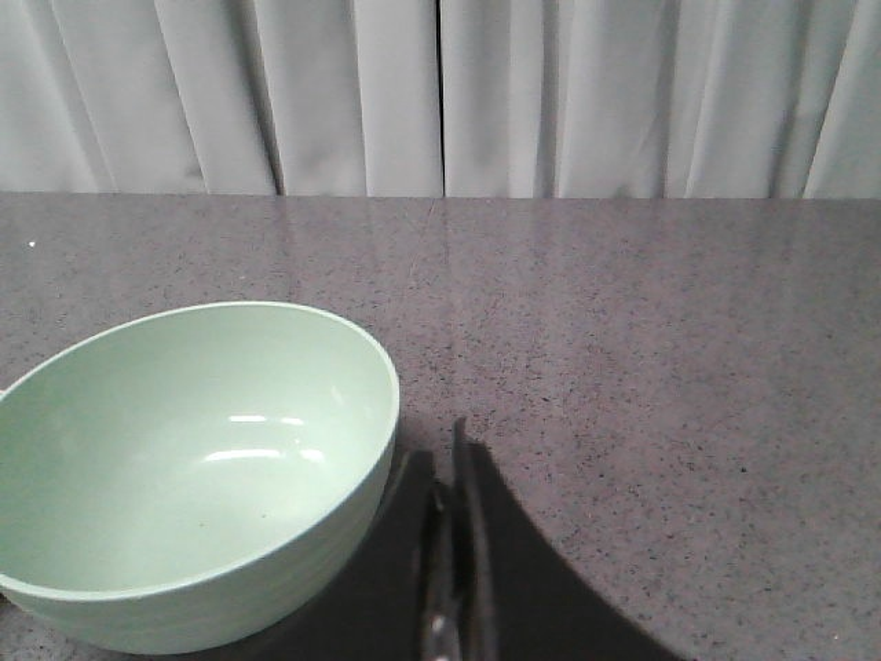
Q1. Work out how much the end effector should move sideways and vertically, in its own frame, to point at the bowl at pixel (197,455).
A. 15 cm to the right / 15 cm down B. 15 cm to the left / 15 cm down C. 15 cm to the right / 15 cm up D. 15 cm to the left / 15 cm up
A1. B. 15 cm to the left / 15 cm down

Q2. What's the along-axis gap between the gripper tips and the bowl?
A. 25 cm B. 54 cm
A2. A. 25 cm

